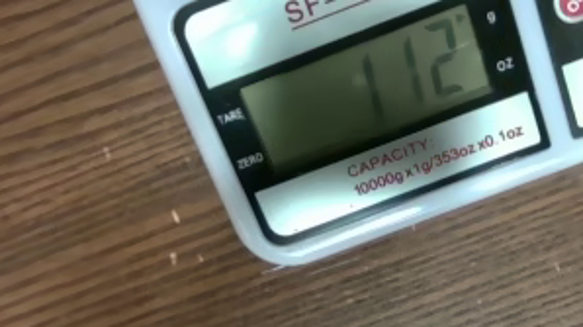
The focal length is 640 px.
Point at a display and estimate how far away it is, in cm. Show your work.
Location: (353, 96)
Edges: (259, 133), (481, 49)
Size in the image = √((481 − 259)² + (133 − 49)²) = 237 px
Actual size ≈ 5.1 cm
Distance = focal length × actual size ÷ size in the image = 640 × 5.1 ÷ 237 = 13.8 cm
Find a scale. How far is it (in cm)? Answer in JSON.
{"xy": [439, 24], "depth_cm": 13.5}
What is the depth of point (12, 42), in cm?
15.1
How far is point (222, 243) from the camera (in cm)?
16.2
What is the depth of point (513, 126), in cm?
14.3
